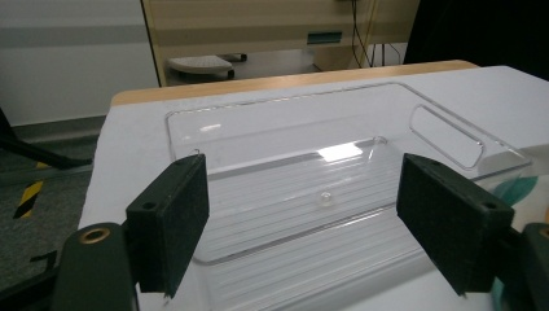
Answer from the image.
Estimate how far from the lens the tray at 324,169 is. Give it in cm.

Close to 31.2 cm.

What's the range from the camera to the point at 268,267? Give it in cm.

I'd estimate 21.7 cm.

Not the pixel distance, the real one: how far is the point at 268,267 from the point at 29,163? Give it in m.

Somewhere around 1.263 m.

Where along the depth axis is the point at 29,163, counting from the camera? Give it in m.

Looks like 1.065 m.

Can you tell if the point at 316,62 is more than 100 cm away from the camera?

Yes

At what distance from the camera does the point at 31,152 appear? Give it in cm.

It's roughly 99.5 cm from the lens.

